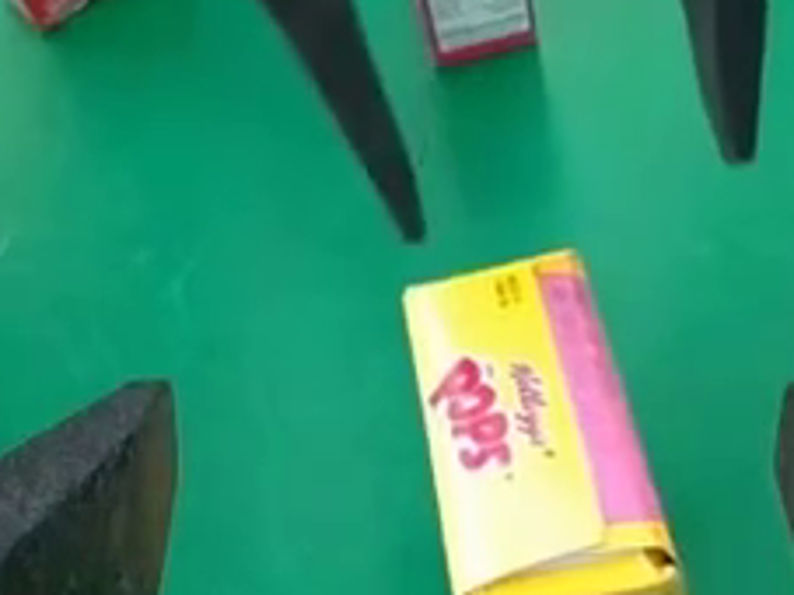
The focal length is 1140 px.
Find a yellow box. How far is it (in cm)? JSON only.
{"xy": [550, 512], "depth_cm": 20.2}
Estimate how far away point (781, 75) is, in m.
0.415
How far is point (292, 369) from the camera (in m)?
0.383
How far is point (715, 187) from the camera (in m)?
0.392
